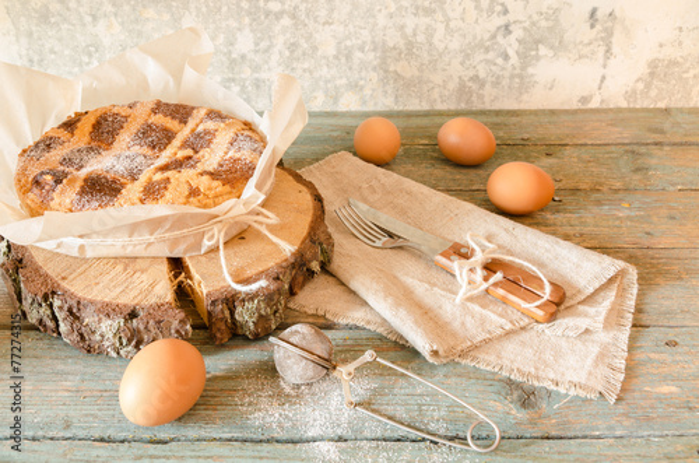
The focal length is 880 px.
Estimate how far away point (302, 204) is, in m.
0.673
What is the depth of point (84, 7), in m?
0.850
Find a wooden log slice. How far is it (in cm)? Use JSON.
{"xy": [263, 263], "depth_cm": 61.3}
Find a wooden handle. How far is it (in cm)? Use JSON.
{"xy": [503, 286], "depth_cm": 62.3}
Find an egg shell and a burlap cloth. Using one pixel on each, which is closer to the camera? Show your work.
Egg shell: pixel (162, 382), depth ≈ 53.5 cm
Burlap cloth: pixel (478, 318), depth ≈ 61.6 cm
Comparison: 53.5 < 61.6
Closer to the camera: egg shell
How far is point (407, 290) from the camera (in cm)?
64.4
